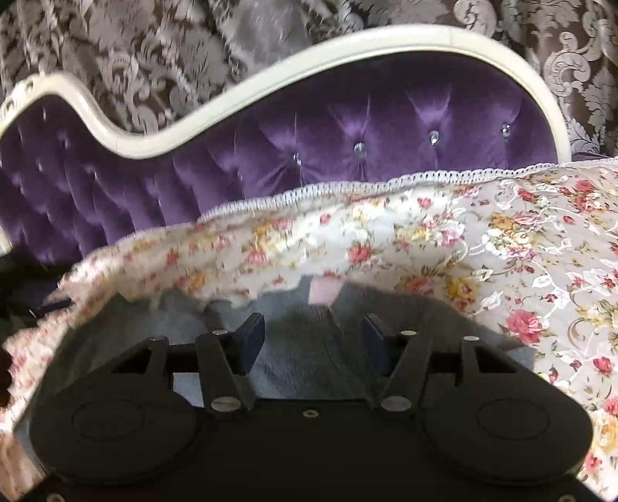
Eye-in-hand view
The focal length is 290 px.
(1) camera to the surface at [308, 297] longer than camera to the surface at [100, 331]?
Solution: no
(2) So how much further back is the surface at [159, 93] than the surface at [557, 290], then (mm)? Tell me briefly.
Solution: 264 millimeters behind.
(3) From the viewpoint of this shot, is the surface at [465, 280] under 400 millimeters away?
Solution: yes
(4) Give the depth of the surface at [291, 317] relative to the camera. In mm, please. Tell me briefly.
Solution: I'd estimate 196 millimeters.
